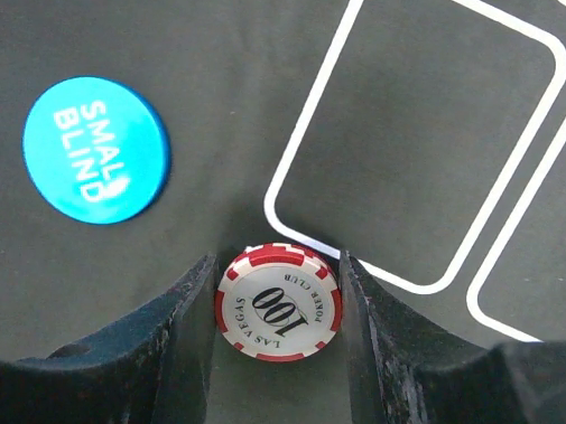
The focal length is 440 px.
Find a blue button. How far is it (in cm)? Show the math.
Location: (95, 143)
Opposite edges: (28, 117), (162, 184)
Apparent size = √((162 - 28)² + (184 - 117)²) = 150 px
Actual size ≈ 5.0 cm
Distance = focal length · actual size / apparent size = 440 · 5.0 / 150 = 14.7 cm
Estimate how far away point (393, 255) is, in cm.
15.4
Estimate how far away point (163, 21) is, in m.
0.142
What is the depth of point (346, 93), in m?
0.143
